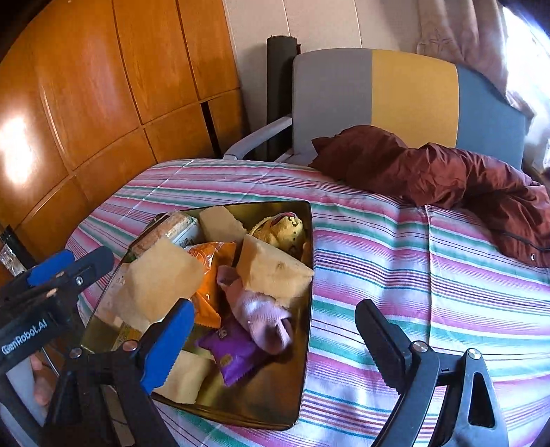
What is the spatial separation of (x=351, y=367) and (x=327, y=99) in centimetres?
95.6

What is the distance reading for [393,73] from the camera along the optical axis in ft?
2.004

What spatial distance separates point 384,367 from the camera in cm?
6.7

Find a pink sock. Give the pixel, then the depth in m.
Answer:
(257, 309), 0.172 m

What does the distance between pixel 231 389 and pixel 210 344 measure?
0.055m

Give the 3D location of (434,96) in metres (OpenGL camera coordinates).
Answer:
(0.612, 0.507, -0.557)

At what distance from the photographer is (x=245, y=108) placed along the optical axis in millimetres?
1333

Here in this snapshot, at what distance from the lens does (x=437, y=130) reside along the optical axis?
615mm

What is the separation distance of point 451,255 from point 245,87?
1.453m

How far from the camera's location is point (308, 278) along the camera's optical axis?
191mm

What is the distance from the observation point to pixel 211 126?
3.726ft

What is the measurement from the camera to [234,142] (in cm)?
132.1

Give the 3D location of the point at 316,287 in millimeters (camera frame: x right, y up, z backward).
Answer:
(49, -76, -248)

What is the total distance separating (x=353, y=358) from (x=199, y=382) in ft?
0.503

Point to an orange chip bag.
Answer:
[208,274]

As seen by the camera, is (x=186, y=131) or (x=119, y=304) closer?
(x=119, y=304)

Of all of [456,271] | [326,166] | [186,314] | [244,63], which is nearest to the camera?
[186,314]

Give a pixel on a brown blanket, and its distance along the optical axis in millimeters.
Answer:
[451,176], 269 millimeters

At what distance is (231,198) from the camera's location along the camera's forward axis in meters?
0.432

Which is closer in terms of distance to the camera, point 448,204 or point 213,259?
point 213,259
